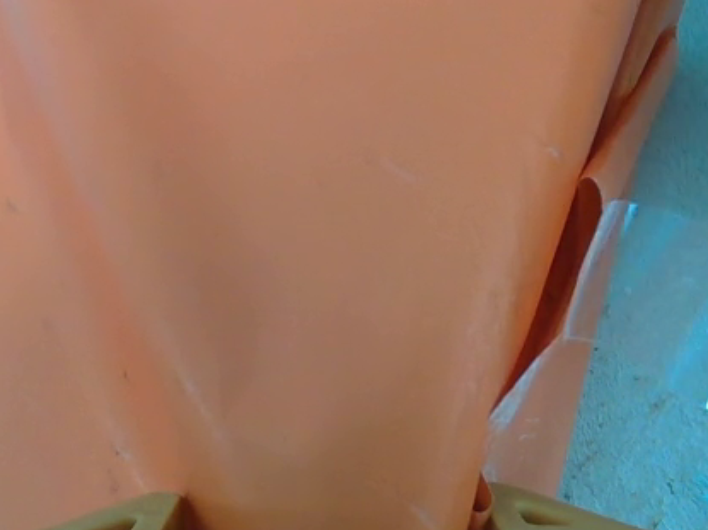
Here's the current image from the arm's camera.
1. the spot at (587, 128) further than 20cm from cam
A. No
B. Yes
A
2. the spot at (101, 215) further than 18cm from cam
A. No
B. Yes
A
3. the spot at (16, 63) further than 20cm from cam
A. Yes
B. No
B
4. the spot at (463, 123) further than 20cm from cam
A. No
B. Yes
A
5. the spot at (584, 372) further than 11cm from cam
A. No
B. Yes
B
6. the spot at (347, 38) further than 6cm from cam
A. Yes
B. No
A
